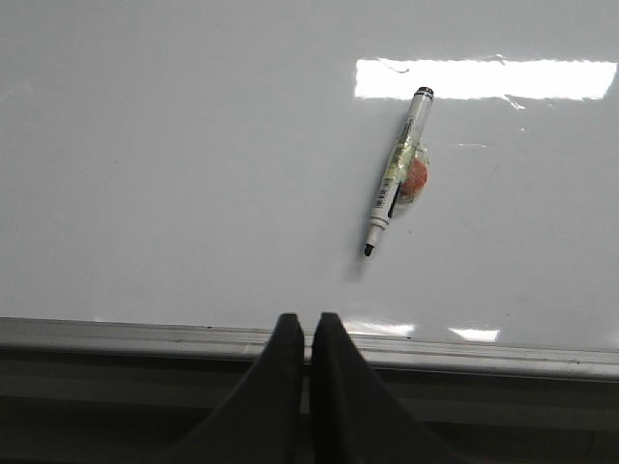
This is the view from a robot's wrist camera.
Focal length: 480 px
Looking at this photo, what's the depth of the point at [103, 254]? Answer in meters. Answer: Depth: 0.340 meters.
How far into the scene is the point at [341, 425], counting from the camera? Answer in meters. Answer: It's roughly 0.070 meters from the lens.
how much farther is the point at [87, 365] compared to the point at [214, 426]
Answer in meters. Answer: 0.259 meters.
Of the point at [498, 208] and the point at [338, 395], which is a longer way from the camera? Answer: The point at [498, 208] is the more distant one.
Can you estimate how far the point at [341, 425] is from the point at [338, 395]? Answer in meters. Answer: roughly 0.008 meters
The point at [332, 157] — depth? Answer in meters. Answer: Roughly 0.366 meters.
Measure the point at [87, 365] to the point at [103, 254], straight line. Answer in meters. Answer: It comes to 0.076 meters.
